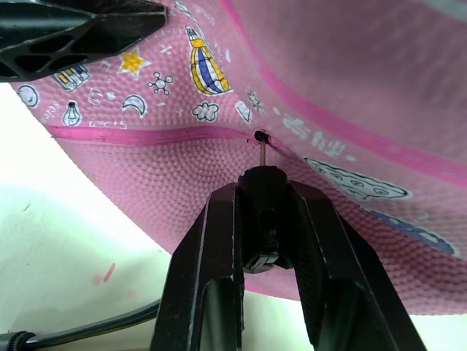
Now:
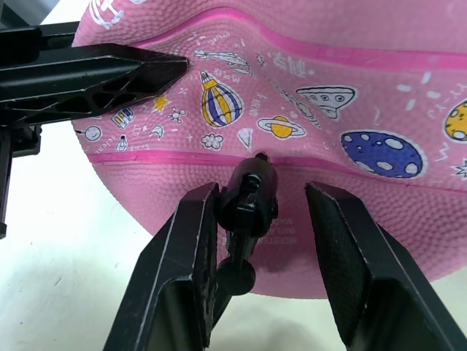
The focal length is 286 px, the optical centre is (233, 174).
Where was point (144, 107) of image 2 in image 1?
[105, 63]
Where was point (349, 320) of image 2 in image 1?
on the gripper
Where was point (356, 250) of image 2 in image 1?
on the gripper
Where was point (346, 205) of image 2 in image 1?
on the gripper
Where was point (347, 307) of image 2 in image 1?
on the gripper
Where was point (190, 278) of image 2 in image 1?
on the gripper
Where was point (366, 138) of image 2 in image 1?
moved
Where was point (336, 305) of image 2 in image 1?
on the gripper
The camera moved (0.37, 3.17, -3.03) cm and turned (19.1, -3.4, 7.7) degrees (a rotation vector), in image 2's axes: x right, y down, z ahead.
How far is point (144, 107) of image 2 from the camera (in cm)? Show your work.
In image 1: (105, 63)
Lens distortion: small
Without the rotation = (105, 63) rotated by (-19.1, 3.4, -7.7) degrees = (125, 180)
Parallax in y = 180 - 107 = 73 px
Pixels from centre = 180 - 174 = 6 px
Depth = (focal length × move down - pixels from centre × move ahead) / parallax = (286 × 3.17 - 6 × (-3.03)) / 73 = (906.62 - (-18.18)) / 73 = 924.8 / 73 = 12.7 cm
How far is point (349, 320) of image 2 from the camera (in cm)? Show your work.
In image 1: it moves with the camera, so can't triangulate
Depth ≈ 6.7 cm
